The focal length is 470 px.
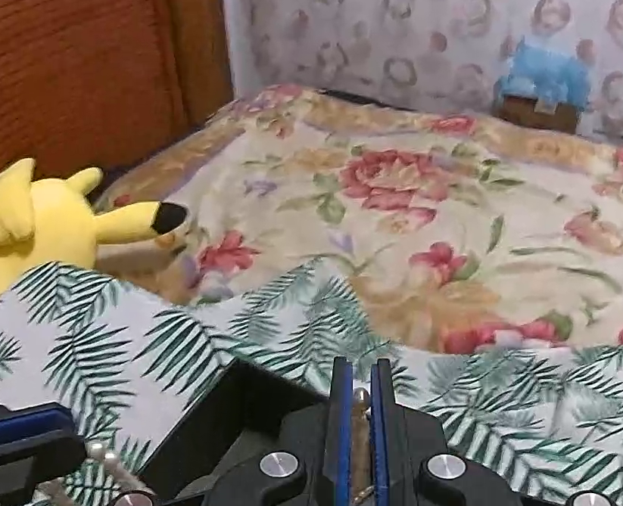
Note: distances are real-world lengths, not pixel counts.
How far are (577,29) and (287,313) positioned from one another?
163.7 cm

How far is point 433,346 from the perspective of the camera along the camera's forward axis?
2.088 feet

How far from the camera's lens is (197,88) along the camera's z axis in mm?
1395

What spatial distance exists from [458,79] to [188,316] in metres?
1.82

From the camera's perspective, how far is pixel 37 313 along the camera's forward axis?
1.229ft

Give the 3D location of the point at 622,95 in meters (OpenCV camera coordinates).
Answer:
(1.221, -0.642, 1.480)

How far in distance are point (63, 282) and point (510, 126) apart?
1.18 meters

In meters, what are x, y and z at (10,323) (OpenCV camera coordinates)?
(-0.283, 0.063, 0.367)

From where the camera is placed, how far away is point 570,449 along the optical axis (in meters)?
0.23

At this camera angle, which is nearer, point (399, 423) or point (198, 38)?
point (399, 423)

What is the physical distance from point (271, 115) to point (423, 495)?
1316 mm

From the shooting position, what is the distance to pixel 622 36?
1366 millimetres

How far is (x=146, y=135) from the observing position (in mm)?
1234

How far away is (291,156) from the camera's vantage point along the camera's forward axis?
1171 mm

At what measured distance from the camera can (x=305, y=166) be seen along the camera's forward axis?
112.7cm

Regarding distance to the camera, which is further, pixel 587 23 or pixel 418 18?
pixel 418 18

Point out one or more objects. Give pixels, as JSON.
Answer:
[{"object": "small pearl", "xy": [362, 394]}]

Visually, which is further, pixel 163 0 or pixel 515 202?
pixel 163 0
